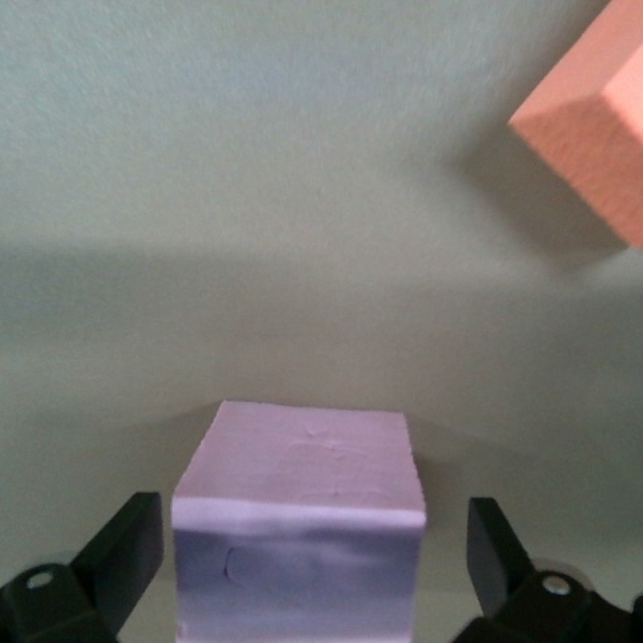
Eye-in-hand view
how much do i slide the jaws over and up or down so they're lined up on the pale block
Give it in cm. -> Left by 0 cm and up by 2 cm
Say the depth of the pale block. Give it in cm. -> 13 cm
